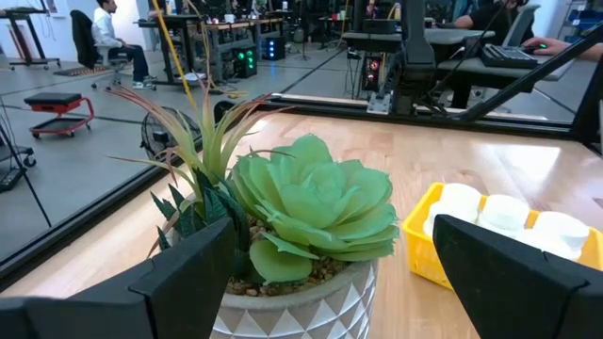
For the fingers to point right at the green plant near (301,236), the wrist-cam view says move down.
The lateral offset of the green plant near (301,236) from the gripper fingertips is 11 mm left.
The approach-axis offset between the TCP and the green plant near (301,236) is 24 mm.
